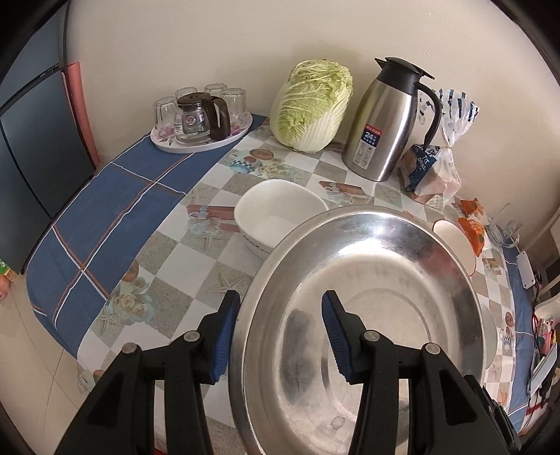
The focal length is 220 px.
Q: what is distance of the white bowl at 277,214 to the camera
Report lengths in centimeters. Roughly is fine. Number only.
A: 33
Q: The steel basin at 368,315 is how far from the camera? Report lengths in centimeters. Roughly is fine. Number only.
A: 15
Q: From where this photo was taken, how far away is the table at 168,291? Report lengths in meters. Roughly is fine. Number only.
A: 0.25
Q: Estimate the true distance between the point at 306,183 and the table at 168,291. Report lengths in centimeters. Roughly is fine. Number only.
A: 30
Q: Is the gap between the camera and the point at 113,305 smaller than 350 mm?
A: yes
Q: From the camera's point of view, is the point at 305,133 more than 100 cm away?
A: no
